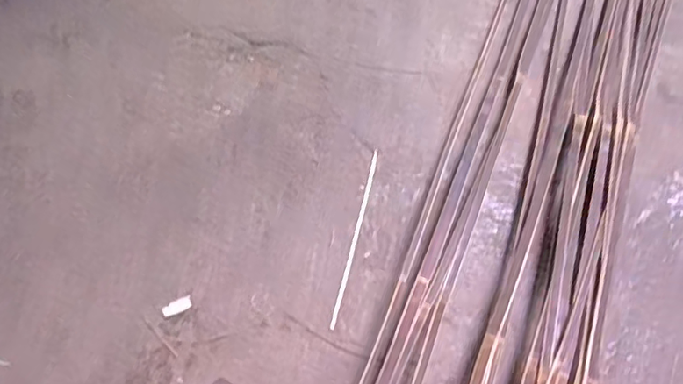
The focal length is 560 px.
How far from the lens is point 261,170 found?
0.794 meters

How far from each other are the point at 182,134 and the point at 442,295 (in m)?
0.446

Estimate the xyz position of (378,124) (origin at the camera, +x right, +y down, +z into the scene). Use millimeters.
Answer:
(55, -98, 826)

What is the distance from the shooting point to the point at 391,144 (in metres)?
0.807

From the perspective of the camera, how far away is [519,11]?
919 millimetres

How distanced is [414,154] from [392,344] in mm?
298

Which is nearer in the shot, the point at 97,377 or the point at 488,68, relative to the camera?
the point at 97,377

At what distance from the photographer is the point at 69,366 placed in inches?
25.47

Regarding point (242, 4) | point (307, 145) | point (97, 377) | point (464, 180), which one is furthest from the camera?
point (242, 4)

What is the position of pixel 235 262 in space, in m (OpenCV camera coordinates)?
(-0.135, 0.090, 0.721)

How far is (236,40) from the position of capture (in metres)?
0.908

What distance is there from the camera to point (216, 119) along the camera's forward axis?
839 millimetres

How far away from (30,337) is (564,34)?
2.834 feet

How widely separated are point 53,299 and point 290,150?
35.9cm

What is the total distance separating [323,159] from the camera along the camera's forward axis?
797 mm

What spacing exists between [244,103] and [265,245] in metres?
0.241

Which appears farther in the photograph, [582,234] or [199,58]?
[199,58]

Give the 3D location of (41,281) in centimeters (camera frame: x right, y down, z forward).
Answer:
(-37.4, 11.2, 70.5)

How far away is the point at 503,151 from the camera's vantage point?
80.4cm

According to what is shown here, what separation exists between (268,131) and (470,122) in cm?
29.3

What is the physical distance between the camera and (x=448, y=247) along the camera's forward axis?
66.6cm

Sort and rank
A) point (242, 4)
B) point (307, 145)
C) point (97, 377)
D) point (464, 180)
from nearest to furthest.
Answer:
point (97, 377) → point (464, 180) → point (307, 145) → point (242, 4)

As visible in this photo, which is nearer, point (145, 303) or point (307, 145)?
point (145, 303)
